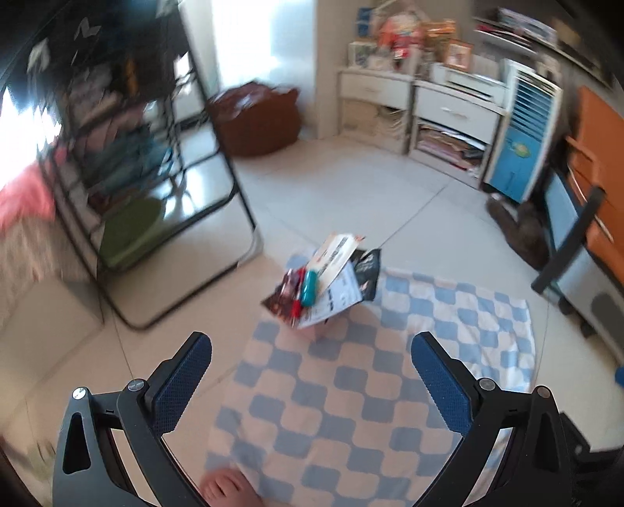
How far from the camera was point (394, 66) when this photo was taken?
79.3 centimetres

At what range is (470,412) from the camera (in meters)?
0.05

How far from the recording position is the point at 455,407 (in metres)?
0.06

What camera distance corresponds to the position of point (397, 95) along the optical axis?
89.3 cm

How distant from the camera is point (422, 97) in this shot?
859mm

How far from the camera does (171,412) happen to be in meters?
0.06

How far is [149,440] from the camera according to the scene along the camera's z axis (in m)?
0.04

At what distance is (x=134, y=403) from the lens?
1.96 inches

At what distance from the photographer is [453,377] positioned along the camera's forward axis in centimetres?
6.8
